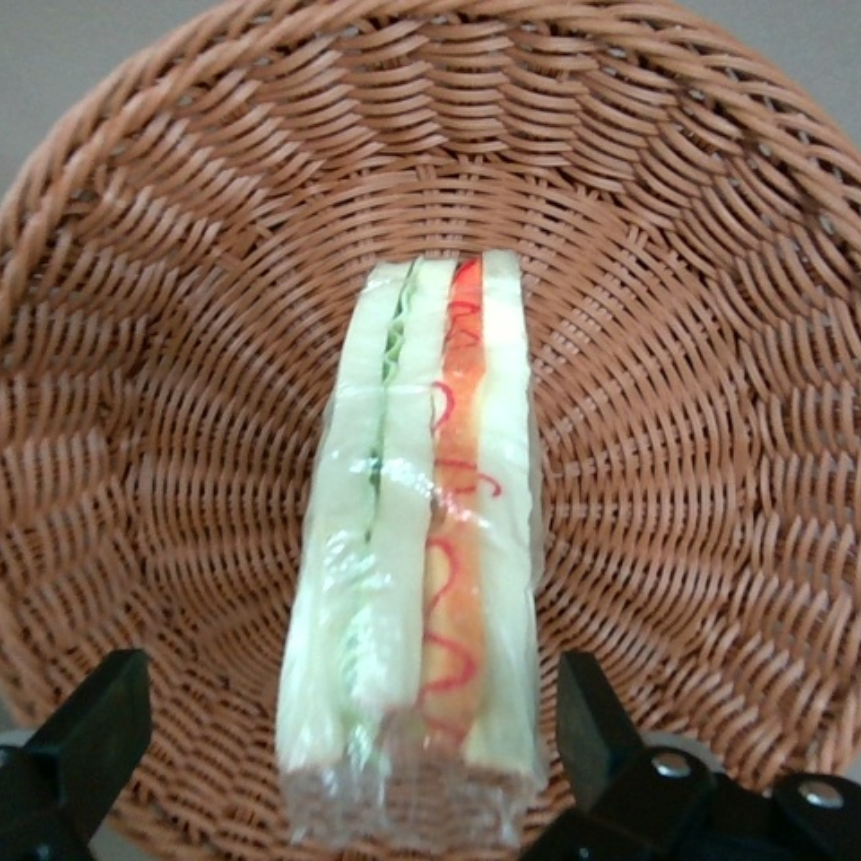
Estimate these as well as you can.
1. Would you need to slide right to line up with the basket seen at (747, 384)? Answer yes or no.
yes
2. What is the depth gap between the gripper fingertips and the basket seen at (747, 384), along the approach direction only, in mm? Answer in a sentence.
Looking down the gripper's axis, the fingertips are behind the basket seen at (747, 384) by 75 mm.
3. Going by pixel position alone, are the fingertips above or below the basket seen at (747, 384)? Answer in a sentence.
The fingertips appear below the basket seen at (747, 384) in the frame.
